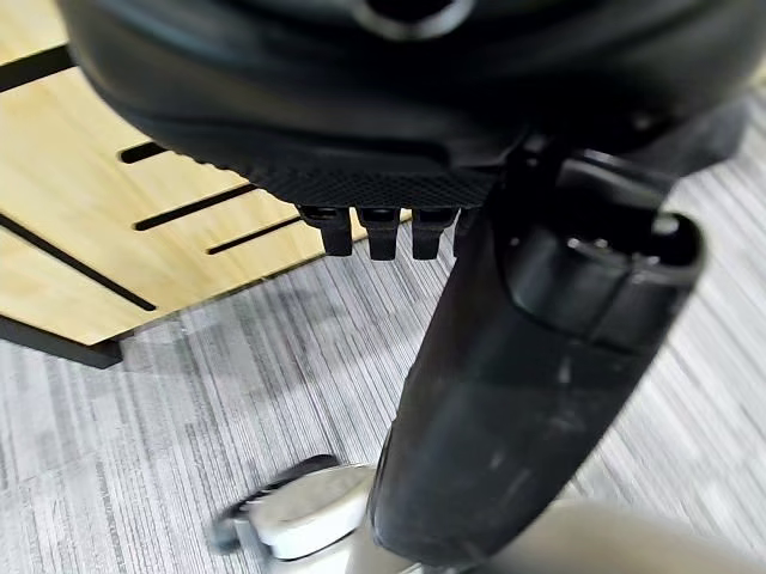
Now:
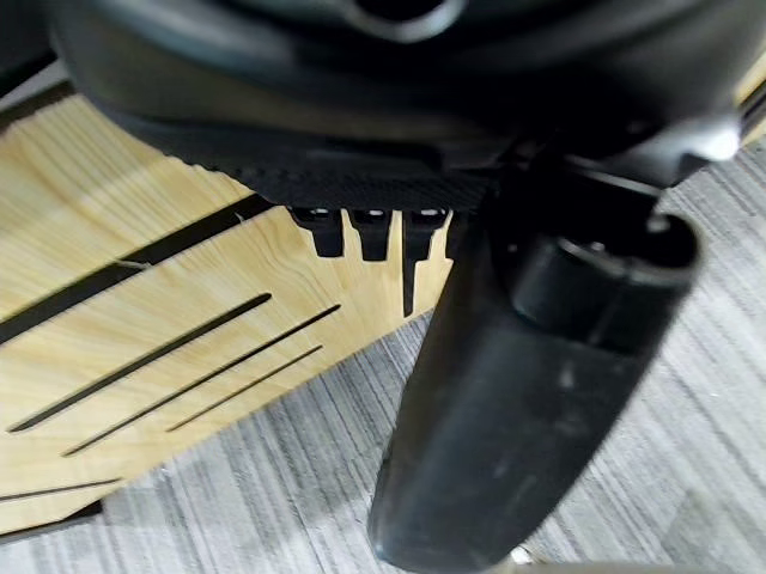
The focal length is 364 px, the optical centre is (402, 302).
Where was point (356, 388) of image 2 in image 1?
[357, 278]
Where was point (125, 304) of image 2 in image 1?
hidden
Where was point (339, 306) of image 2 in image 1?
hidden
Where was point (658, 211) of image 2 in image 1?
on the gripper
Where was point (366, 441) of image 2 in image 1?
[363, 320]
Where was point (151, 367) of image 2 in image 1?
hidden
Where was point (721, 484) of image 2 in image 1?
[660, 373]
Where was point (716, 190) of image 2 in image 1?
hidden
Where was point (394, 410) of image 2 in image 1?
[389, 297]
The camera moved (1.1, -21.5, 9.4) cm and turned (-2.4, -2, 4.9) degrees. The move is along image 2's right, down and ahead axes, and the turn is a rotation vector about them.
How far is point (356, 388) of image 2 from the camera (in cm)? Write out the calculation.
Same point in image 1: (357, 278)
Lens distortion: small
Corrected for the turn = (357, 278) rotated by (2.4, 2, -4.9) degrees = (367, 266)
Disparity in y = 266 − 388 = -122 px
Pixels from centre = 266 − 302 = -36 px
Depth = (focal length × move down − pixels from centre × move ahead) ÷ disparity = (364 × (-21.5) − (-36) × 9.4) ÷ (-122) = (-7826 − (-338.4)) ÷ (-122) = -7487.6 ÷ (-122) = 61.4 cm
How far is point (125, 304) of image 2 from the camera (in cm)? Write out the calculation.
Same point in image 1: hidden, so can't triangulate
Estimated depth ≈ 19.6 cm
